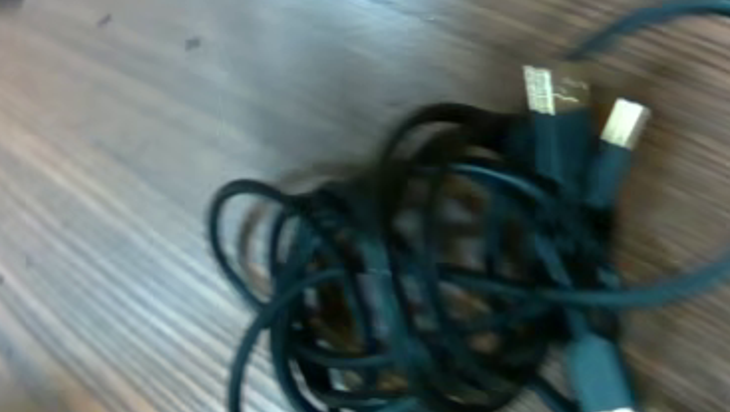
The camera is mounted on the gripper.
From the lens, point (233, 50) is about 266 mm away.
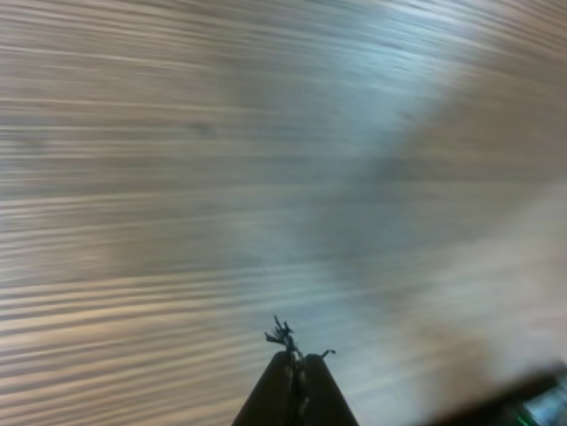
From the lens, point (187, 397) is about 243 mm away.
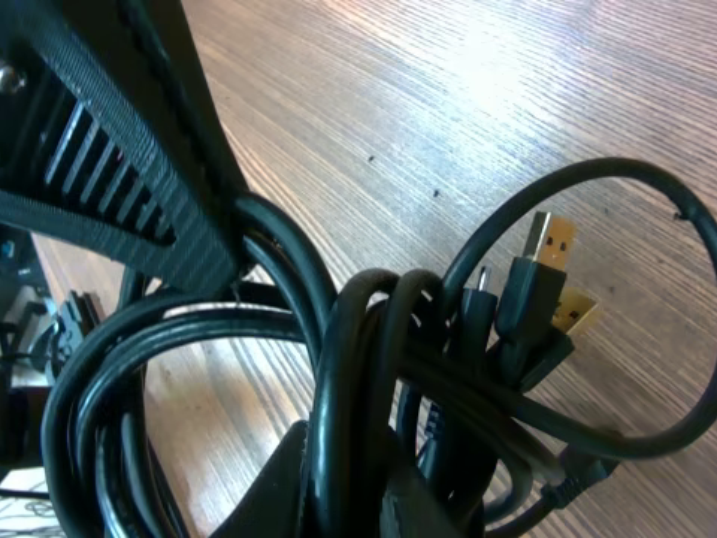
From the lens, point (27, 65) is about 95 mm away.
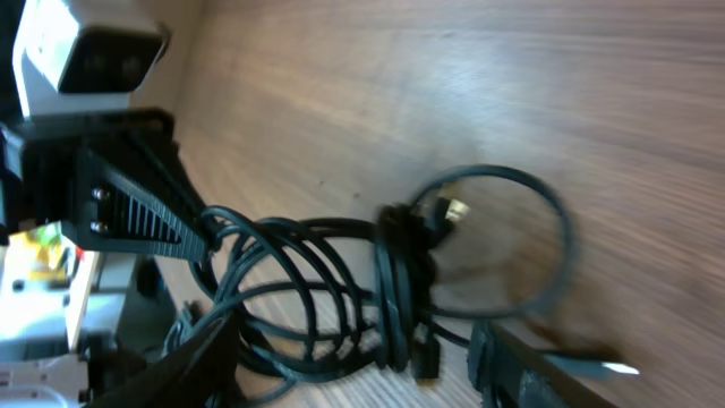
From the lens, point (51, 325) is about 2120 mm away.
